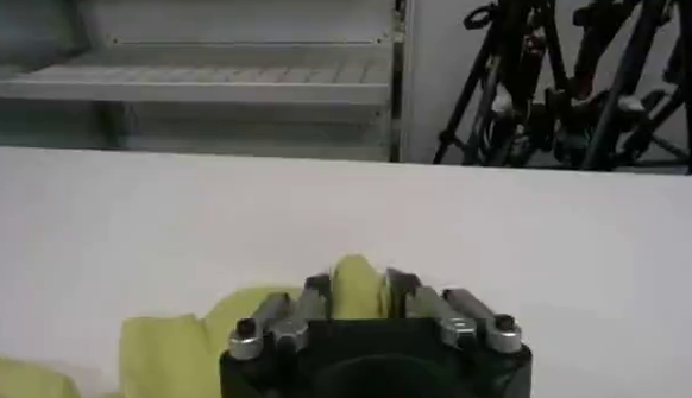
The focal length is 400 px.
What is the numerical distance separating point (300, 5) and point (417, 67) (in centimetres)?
37.3

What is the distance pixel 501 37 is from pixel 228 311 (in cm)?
76.9

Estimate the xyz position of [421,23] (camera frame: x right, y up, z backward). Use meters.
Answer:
(0.212, 0.492, -1.099)

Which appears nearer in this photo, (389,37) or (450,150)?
(389,37)

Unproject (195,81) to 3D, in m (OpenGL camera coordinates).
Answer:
(-0.316, 0.247, -0.831)

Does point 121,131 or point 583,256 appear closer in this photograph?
point 583,256

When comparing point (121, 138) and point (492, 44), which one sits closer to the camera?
point (492, 44)

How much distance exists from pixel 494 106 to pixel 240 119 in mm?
748

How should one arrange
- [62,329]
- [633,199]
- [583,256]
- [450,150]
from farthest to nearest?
[450,150] > [633,199] > [583,256] > [62,329]

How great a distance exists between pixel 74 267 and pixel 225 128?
104.4 centimetres

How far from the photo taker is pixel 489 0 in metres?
1.04

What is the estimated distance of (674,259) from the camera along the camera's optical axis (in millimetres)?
231

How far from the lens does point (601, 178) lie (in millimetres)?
316

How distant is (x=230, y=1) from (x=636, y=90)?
1.06 metres

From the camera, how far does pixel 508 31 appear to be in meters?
0.75

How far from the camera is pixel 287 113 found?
1185 millimetres

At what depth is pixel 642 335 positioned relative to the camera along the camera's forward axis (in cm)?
18.6

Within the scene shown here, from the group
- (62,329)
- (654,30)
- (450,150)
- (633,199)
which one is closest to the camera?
(62,329)

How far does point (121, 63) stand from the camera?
1.00 metres

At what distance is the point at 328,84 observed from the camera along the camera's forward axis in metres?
0.76

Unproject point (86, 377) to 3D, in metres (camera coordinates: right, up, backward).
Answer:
(-0.119, -0.082, -0.180)

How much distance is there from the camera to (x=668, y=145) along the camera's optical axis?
1.02m

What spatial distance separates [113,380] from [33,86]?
98.6cm
